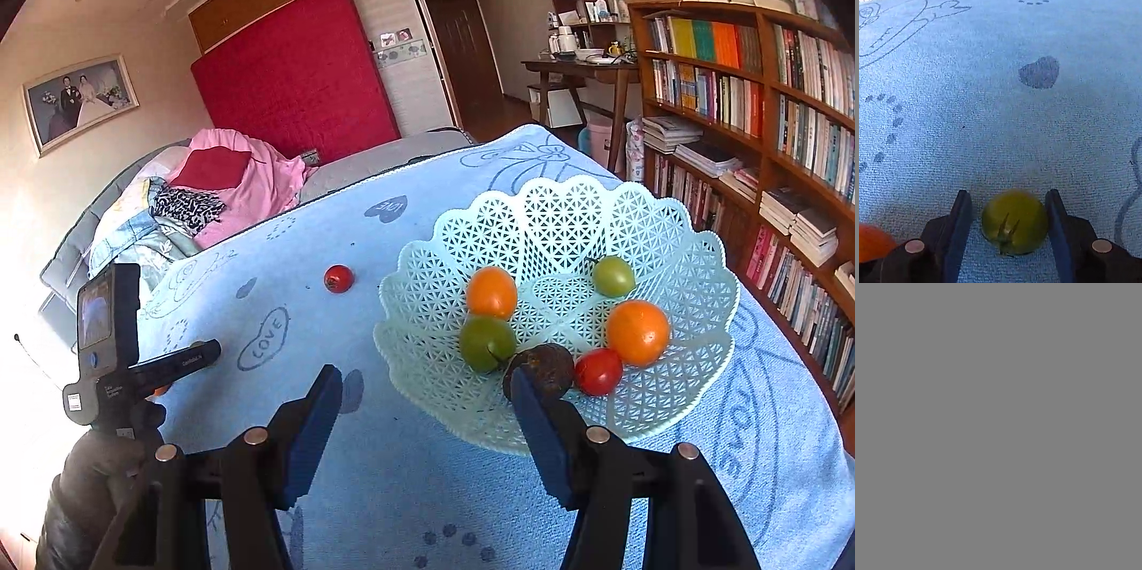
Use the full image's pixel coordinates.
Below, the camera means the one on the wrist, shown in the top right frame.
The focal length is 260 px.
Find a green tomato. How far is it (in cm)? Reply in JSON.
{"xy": [1014, 222], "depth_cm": 10.1}
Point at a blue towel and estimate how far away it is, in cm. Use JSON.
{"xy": [1011, 106], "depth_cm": 17.1}
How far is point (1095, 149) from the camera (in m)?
0.148
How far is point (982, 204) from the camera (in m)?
0.129
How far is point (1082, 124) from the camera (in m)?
0.160
